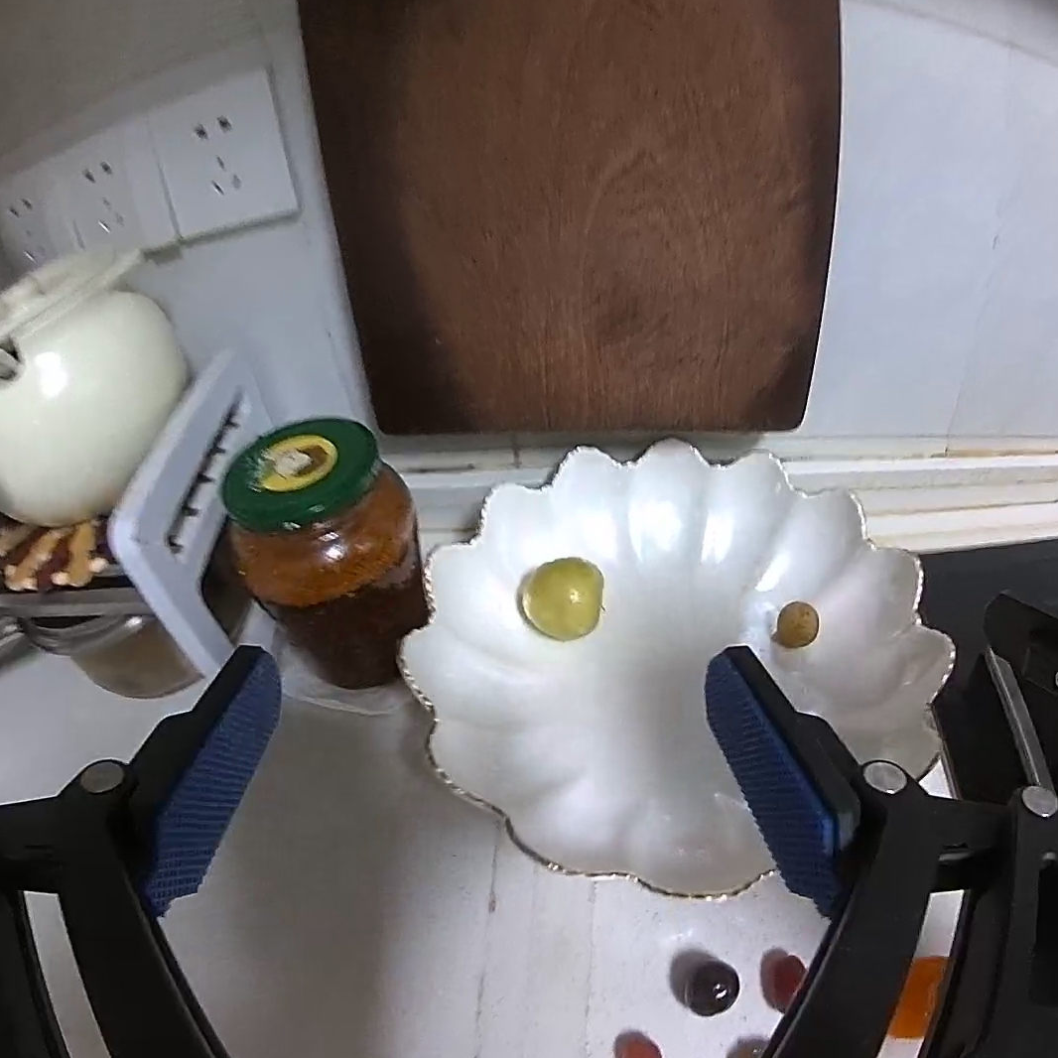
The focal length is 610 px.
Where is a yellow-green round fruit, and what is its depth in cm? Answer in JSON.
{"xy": [562, 595], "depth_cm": 33.2}
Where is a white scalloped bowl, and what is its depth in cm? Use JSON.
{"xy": [600, 765], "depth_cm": 28.9}
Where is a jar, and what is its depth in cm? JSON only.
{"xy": [326, 518], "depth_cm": 26.9}
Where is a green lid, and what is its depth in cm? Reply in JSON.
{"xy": [309, 469], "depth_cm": 28.3}
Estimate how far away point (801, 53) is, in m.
0.209
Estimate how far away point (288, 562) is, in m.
0.277
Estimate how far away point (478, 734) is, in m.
0.284
